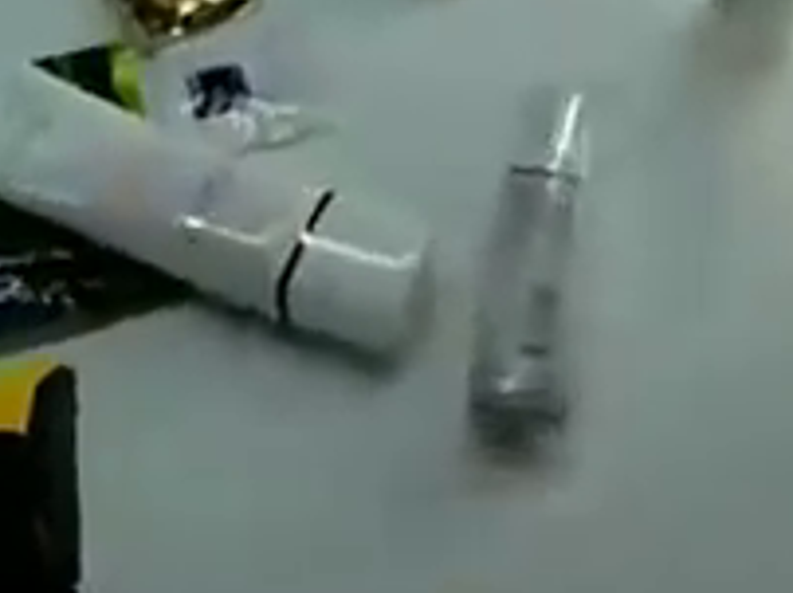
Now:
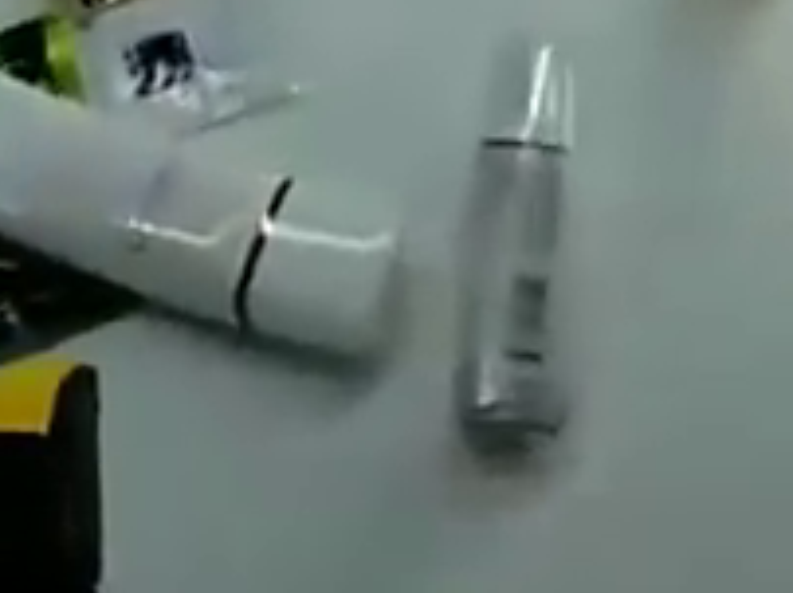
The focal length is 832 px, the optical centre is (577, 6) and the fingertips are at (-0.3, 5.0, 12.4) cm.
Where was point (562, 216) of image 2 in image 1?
[578, 237]
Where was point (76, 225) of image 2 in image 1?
[133, 220]
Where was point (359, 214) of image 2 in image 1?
[391, 229]
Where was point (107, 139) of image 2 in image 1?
[165, 150]
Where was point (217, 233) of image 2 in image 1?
[264, 235]
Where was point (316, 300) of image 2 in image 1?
[349, 300]
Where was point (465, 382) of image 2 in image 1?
[482, 377]
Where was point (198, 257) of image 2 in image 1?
[246, 253]
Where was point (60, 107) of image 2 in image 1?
[123, 120]
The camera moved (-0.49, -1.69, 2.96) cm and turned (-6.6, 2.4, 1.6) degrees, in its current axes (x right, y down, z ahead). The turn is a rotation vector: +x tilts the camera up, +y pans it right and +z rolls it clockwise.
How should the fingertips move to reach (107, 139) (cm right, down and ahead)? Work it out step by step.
Match in image 1: (165, 150)
Lens distortion: large, but it has little effect on this depth
Without the rotation = (165, 150) rotated by (6.6, -2.4, -1.6) degrees = (130, 67)
Disparity in y = 67 - 139 = -72 px
Pixels from centre = 67 - 6 = 61 px
Depth = (focal length * move down - pixels from centre * move ahead) / disparity = (832 * (-1.69) - 61 * 2.96) / (-72) = (-1406.08 - 180.56) / (-72) = -1586.64 / (-72) = 22.0 cm
Right of the camera ~ -14.1 cm
Down from the camera ~ 4.0 cm
Offset = (right, down, depth) - fingertips = (-14.1, 4.0, 22.0) - (-0.3, 5.0, 12.4) = (-13.8, -1.0, 9.6) cm
Between the fingers? no
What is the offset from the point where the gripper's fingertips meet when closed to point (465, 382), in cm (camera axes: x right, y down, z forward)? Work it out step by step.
Match in image 1: (482, 377)
Lens distortion: large, but it has little effect on this depth
Without the rotation = (482, 377) rotated by (6.6, -2.4, -1.6) degrees = (460, 272)
Disparity in y = 272 - 382 = -110 px
Pixels from centre = 272 - 6 = 266 px
Depth = (focal length * move down - pixels from centre * move ahead) / disparity = (832 * (-1.69) - 266 * 2.96) / (-110) = (-1406.08 - 787.36) / (-110) = -2193.44 / (-110) = 19.9 cm
Right of the camera ~ -2.9 cm
Down from the camera ~ 9.8 cm
Offset = (right, down, depth) - fingertips = (-2.9, 9.8, 19.9) - (-0.3, 5.0, 12.4) = (-2.6, 4.8, 7.5) cm
Between the fingers? no
